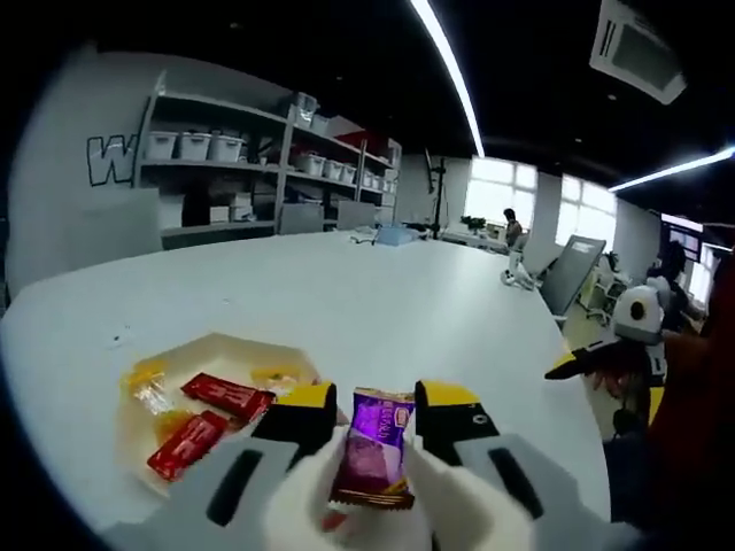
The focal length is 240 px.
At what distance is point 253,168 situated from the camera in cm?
190.7

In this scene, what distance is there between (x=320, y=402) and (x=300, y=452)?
0.03 metres

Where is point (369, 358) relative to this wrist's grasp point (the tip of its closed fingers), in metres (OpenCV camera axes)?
(-0.001, 0.055, 0.174)

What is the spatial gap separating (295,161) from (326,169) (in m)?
0.42

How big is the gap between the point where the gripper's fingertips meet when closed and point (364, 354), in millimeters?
191

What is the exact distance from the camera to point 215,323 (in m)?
0.31

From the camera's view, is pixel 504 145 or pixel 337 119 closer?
pixel 337 119

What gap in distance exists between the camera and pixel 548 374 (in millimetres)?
224

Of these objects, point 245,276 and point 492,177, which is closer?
point 245,276

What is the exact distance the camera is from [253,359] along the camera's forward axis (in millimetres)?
231

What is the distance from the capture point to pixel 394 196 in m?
4.83

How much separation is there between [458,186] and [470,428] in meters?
5.95

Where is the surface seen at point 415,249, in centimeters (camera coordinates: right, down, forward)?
(21.9, -13.9, 121.7)

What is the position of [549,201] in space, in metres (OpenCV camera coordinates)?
(4.079, -1.734, 4.267)

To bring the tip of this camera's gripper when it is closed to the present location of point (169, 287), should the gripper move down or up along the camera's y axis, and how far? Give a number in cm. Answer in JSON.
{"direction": "up", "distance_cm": 2.7}

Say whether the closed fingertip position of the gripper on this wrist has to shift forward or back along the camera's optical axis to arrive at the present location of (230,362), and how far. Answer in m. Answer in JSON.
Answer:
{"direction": "forward", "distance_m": 0.101}

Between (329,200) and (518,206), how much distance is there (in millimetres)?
4185

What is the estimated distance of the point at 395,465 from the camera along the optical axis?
0.272ft

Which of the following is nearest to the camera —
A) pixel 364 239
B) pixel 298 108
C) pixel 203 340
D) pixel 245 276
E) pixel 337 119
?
pixel 203 340

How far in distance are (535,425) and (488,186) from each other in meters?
5.82

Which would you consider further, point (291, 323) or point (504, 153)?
point (504, 153)

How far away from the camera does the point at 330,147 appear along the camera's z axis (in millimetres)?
2996

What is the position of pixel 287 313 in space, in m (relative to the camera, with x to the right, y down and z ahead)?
(-0.143, 0.063, 0.388)

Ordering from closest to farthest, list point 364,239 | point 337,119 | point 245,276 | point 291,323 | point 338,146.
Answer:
point 291,323 < point 245,276 < point 364,239 < point 338,146 < point 337,119

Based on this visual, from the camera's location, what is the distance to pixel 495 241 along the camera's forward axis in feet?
9.57

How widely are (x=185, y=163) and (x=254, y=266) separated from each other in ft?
5.06

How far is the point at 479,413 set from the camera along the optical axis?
2.71 inches
